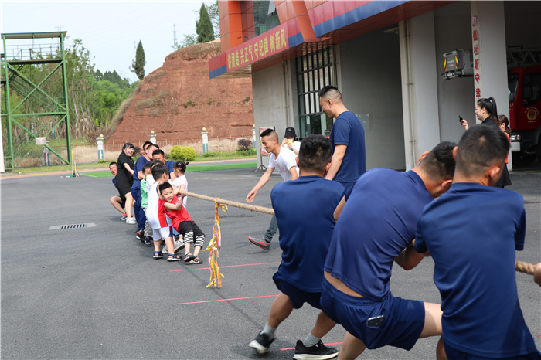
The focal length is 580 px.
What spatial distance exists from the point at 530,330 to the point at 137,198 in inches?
326

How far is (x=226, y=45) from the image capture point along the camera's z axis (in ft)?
97.9

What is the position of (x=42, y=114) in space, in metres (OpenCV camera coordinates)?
(-18.90, -5.42, 48.00)

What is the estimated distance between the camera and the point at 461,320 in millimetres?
2682

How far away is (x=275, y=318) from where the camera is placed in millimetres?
4566

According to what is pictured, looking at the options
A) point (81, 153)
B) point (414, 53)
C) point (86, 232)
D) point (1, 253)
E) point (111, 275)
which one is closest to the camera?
point (111, 275)

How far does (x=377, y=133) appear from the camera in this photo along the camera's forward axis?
23719 mm

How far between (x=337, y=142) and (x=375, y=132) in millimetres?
17496

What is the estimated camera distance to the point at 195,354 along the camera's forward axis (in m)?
4.83

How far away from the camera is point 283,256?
4340 millimetres

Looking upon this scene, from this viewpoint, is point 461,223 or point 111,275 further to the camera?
point 111,275

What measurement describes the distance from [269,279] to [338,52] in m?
16.8

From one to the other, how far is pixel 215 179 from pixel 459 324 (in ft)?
76.4

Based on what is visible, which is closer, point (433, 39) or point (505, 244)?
point (505, 244)

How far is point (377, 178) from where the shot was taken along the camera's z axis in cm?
323

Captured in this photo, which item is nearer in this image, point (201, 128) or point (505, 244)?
point (505, 244)

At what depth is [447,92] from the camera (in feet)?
63.7

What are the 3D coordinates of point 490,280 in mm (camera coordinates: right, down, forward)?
(990, 454, 2602)

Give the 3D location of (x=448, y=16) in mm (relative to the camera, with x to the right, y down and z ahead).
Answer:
(6120, -5616, 19859)

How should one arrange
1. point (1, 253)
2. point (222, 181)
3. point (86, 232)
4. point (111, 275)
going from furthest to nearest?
1. point (222, 181)
2. point (86, 232)
3. point (1, 253)
4. point (111, 275)

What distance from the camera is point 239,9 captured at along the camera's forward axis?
2894cm

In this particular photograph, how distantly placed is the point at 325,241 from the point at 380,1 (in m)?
14.0

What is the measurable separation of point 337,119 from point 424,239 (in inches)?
155
